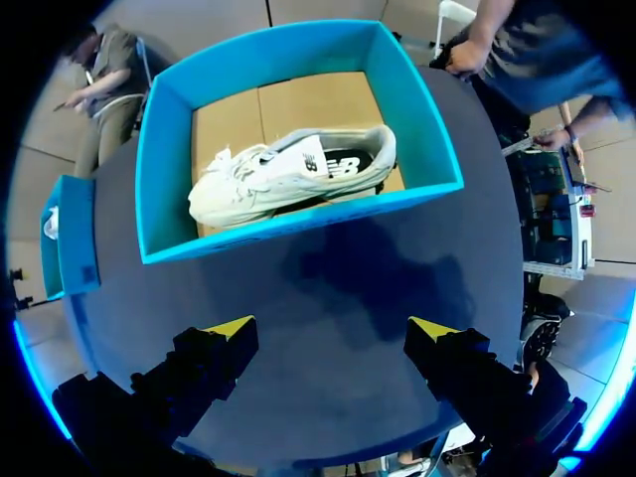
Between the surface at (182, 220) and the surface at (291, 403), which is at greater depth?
surface at (291, 403)
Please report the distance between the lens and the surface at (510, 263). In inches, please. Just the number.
13.8
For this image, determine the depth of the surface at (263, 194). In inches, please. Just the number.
8.6
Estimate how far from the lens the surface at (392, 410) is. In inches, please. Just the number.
13.3
